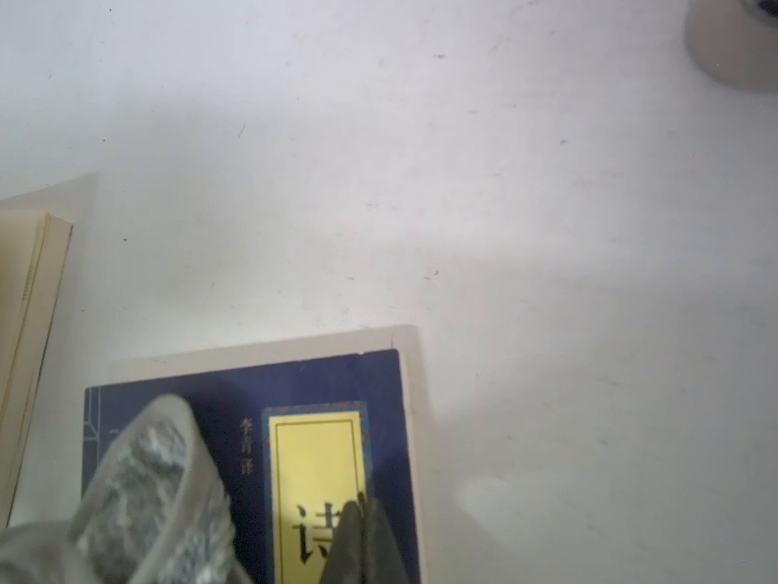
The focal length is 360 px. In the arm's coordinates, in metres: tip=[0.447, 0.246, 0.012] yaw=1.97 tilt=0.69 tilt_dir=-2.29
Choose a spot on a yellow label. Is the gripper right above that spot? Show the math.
Yellow label: at (317, 462)
Spot straight below the gripper: (371, 503)
Error right in the picture ≈ -0.015 m
Error up in the picture ≈ 0.012 m
Picture right, in the arm's axes = (cos(yaw), sin(yaw)) = (cos(1.97), sin(1.97)) = (-0.389, 0.921)
Picture up, in the arm's axes = (-sin(yaw), cos(yaw)) = (-0.921, -0.389)
Move = error right × picture right + error up × picture up = -0.015 × (-0.389, 0.921) + 0.012 × (-0.921, -0.389) = (-0.005, -0.018) m
New position = tip + move = (0.447, 0.246) + (-0.005, -0.018) = (0.442, 0.228) m
Length of the move = √((-0.005)² + (-0.018)²) = 0.019 m
Lined up (within 0.02 m)? 0.019 < 0.02, so yes
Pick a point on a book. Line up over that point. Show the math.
Book: at (303, 409)
Spot straight below the gripper: (371, 503)
Error right in the picture ≈ -0.020 m
Error up in the picture ≈ 0.026 m
Picture right, in the arm's axes = (cos(yaw), sin(yaw)) = (cos(1.97), sin(1.97)) = (-0.389, 0.921)
Picture up, in the arm's axes = (-sin(yaw), cos(yaw)) = (-0.921, -0.389)
Move = error right × picture right + error up × picture up = -0.020 × (-0.389, 0.921) + 0.026 × (-0.921, -0.389) = (-0.016, -0.029) m
New position = tip + move = (0.447, 0.246) + (-0.016, -0.029) = (0.431, 0.217) m
Length of the move = √((-0.016)² + (-0.029)²) = 0.033 m
Lined up already (within 0.02 m)? 0.033 ≥ 0.02, so no
